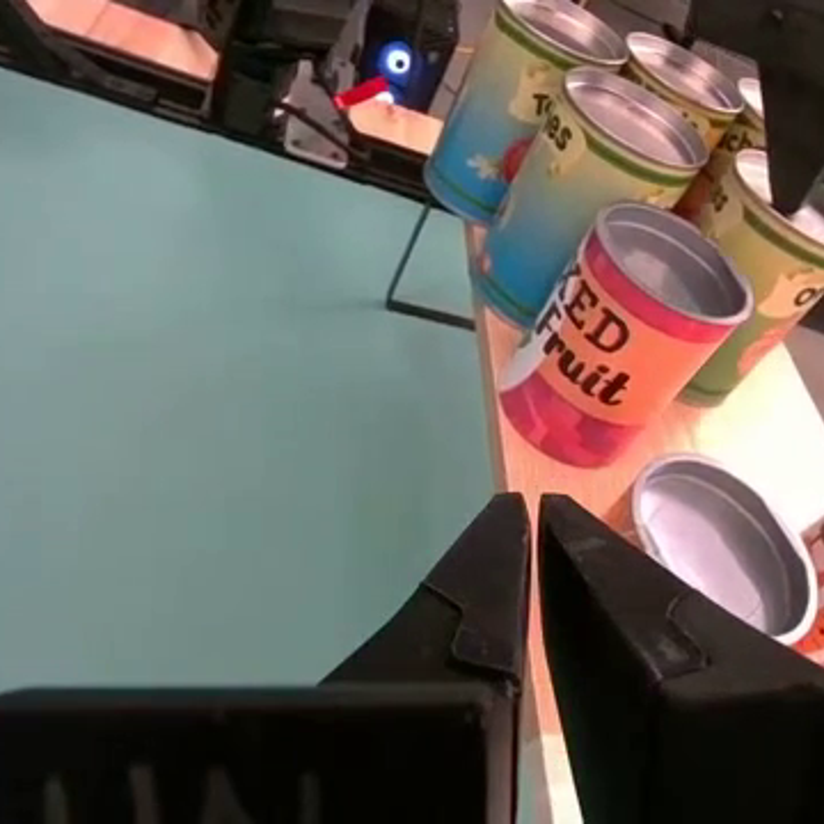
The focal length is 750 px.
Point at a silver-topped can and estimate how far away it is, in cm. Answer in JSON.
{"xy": [614, 149], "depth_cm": 28.1}
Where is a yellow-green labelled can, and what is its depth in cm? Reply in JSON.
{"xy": [793, 252], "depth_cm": 31.0}
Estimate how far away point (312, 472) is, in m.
0.424
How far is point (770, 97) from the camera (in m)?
0.285
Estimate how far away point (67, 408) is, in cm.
38.8
